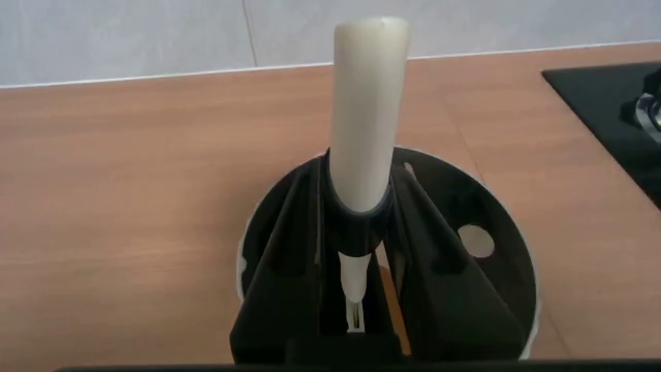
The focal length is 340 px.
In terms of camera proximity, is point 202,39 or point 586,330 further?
point 202,39

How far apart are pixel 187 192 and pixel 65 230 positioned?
145 mm

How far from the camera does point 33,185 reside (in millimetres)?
437

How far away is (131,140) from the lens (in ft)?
1.615

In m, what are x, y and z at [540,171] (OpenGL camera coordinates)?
(0.292, 0.029, -0.459)

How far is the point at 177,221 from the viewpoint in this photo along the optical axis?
15.83 inches

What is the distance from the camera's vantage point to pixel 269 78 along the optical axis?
59.3 cm

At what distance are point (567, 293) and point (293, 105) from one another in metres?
0.442

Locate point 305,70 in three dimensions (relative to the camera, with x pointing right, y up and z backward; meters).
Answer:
(-0.046, 0.221, -0.609)

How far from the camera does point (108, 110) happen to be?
0.537 meters

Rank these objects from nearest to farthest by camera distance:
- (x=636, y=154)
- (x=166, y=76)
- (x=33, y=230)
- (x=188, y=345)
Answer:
(x=188, y=345), (x=33, y=230), (x=636, y=154), (x=166, y=76)

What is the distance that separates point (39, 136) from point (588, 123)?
851mm

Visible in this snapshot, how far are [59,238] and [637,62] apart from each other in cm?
100.5

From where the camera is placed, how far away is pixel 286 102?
548 mm

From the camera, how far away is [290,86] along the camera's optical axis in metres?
0.578

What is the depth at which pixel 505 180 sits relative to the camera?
1.467 ft

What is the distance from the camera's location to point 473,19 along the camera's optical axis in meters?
0.617

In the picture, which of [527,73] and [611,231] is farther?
[527,73]

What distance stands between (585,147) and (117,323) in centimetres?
64.6

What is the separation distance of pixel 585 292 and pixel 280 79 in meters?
0.532

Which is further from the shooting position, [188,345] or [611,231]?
[611,231]

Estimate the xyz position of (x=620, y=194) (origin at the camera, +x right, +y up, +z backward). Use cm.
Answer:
(38.4, -0.4, -43.5)

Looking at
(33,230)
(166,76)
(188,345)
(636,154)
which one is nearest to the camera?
(188,345)
